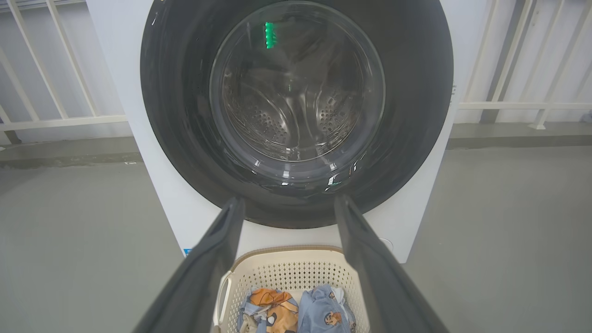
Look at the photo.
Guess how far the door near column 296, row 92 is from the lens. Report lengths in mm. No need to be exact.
433
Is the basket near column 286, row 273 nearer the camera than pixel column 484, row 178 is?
Yes
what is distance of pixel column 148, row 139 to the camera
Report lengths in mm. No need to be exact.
408
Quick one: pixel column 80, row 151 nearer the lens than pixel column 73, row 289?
No
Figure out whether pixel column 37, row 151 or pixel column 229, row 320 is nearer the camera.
pixel column 229, row 320
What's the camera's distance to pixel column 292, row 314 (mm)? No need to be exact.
487
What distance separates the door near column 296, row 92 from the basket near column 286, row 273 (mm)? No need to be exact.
426
